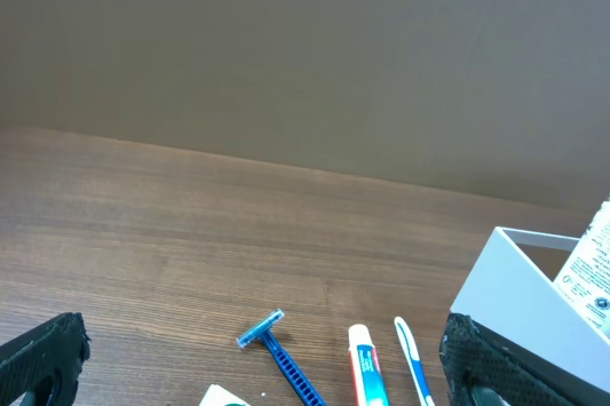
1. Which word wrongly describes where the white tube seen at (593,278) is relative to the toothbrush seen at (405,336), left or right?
left
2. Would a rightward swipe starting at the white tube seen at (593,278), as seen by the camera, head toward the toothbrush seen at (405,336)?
no
